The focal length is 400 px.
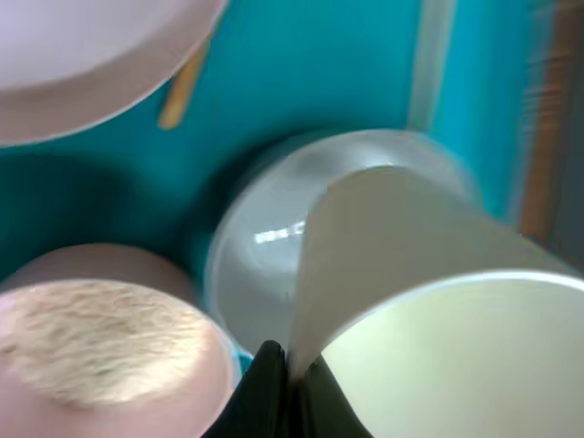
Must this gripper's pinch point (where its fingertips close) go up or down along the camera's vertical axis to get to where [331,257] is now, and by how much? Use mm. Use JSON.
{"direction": "up", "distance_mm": 24}

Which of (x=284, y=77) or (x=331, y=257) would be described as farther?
(x=284, y=77)

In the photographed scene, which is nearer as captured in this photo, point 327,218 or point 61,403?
point 327,218

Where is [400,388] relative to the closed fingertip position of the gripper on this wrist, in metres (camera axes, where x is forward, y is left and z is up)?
(0.031, -0.036, -0.020)

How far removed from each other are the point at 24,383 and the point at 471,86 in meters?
0.264

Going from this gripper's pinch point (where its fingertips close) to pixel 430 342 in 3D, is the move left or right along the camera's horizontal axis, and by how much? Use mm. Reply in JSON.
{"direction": "right", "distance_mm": 48}

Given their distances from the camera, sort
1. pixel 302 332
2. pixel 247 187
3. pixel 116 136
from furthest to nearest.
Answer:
pixel 247 187
pixel 116 136
pixel 302 332

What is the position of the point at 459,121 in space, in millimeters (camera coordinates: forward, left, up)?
(204, -86, 51)

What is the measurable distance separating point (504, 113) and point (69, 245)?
0.221 meters

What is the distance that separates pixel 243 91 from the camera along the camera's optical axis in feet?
0.553

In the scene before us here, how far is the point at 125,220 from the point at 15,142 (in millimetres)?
56

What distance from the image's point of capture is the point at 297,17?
0.161 meters

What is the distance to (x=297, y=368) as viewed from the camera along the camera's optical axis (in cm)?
7.7

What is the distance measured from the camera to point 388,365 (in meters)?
0.132

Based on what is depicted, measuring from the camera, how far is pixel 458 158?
0.215 meters

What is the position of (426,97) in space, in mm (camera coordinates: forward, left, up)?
(193, -65, 59)

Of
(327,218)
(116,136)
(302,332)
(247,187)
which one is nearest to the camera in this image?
(302,332)

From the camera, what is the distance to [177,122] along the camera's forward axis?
16.6 centimetres

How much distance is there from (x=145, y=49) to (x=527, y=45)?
17.5cm

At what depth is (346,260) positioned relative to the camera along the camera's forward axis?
92 mm

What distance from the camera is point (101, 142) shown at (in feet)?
0.534

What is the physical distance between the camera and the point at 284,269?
213 millimetres

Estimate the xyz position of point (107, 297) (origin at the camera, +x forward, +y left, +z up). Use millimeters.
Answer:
(185, 87, -37)

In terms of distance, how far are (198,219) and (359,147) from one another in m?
0.084

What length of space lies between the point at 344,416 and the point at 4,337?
0.615 ft

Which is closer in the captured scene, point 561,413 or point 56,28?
point 561,413

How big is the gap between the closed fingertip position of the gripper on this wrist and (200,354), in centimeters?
11.2
